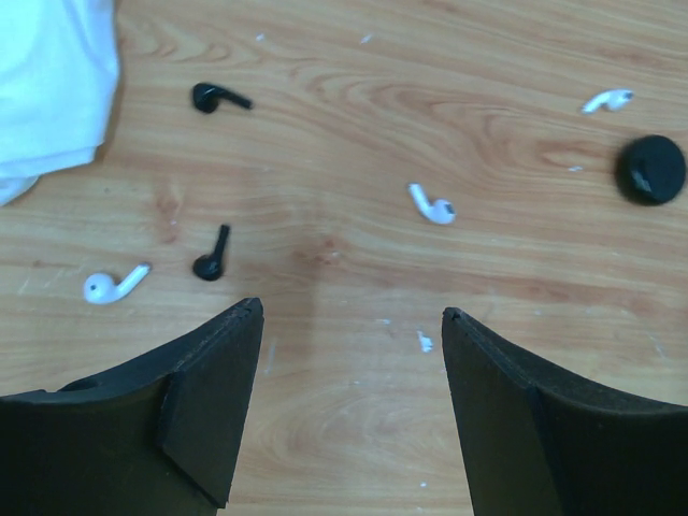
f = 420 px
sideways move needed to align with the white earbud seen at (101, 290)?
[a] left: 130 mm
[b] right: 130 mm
a
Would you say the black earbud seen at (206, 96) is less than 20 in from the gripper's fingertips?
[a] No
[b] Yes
b
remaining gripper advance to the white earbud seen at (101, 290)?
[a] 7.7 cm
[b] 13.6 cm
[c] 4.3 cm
c
